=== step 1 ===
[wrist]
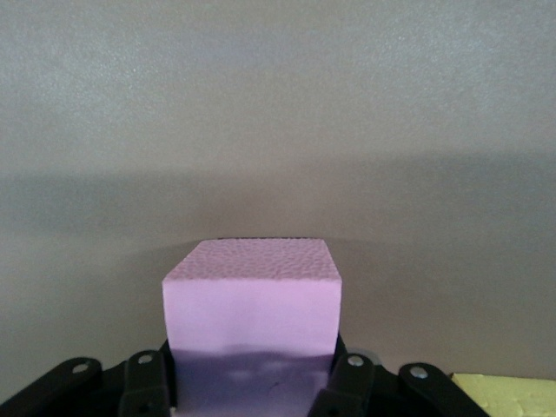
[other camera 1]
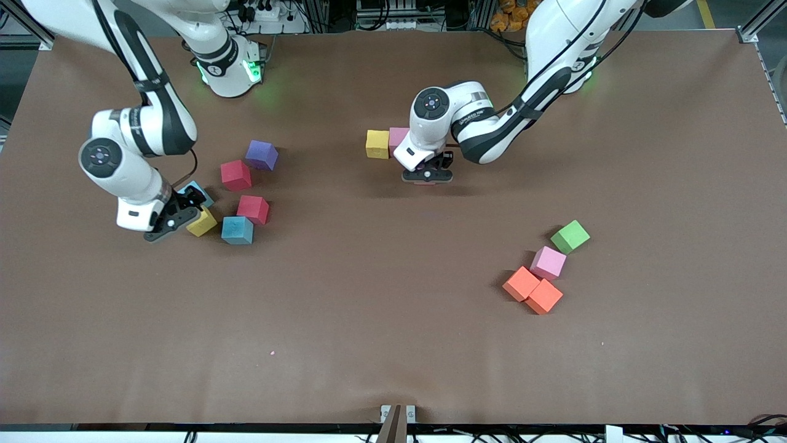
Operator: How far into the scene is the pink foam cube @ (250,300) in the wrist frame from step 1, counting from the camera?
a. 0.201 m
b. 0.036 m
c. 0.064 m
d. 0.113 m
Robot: d
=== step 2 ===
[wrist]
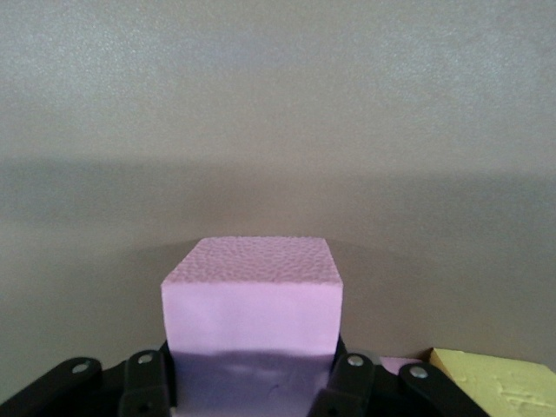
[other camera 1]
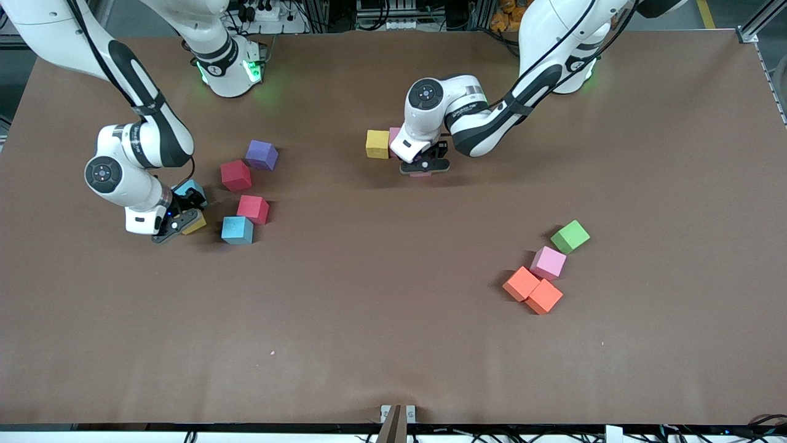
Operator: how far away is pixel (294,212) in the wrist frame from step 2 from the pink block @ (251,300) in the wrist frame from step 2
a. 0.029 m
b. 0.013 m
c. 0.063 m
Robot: c
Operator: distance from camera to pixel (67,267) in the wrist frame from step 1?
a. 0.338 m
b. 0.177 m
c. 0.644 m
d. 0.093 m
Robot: b
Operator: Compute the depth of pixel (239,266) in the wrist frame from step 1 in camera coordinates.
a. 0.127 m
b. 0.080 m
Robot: a
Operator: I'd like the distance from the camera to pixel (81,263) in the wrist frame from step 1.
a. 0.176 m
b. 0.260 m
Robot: a
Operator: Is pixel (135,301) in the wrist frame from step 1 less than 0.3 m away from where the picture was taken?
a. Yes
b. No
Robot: a
